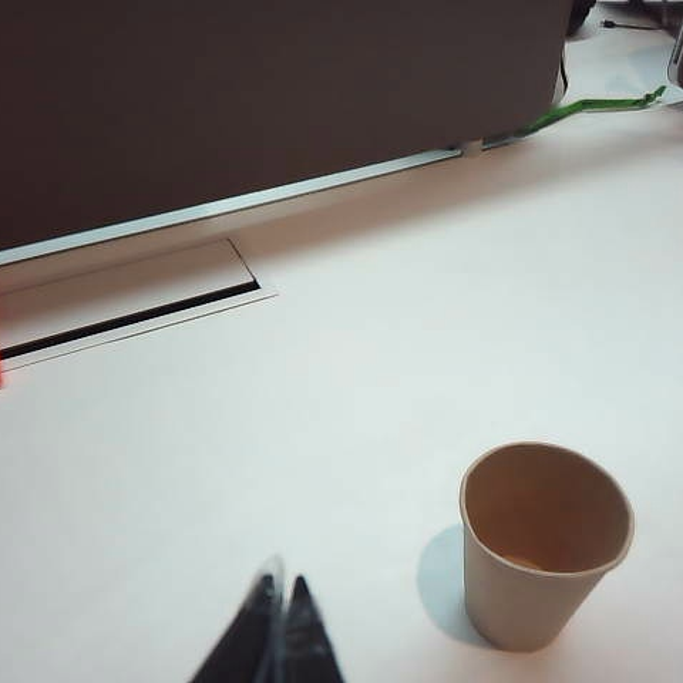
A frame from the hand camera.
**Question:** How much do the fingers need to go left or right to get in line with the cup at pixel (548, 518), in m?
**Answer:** 0.115 m right, roughly.

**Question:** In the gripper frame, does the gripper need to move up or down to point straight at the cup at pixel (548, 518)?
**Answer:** You'd move down.

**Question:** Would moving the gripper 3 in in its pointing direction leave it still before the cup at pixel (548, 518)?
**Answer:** Yep

